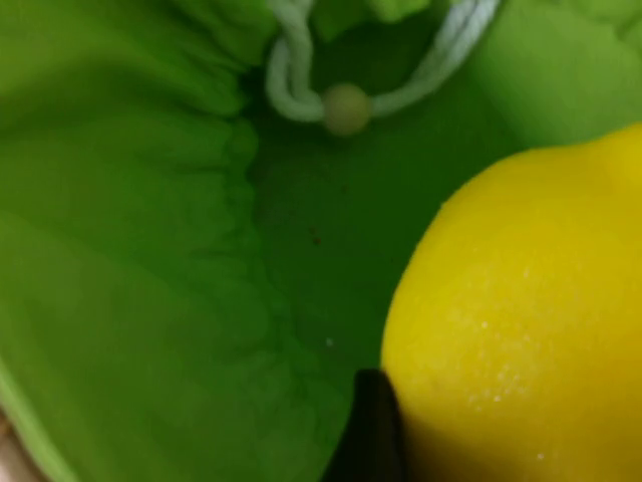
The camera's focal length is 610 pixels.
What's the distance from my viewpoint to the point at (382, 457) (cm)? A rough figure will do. Roughly 9cm.
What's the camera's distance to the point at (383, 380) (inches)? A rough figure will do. Estimated at 4in.
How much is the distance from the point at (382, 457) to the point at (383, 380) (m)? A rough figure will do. Straight line: 0.02m.
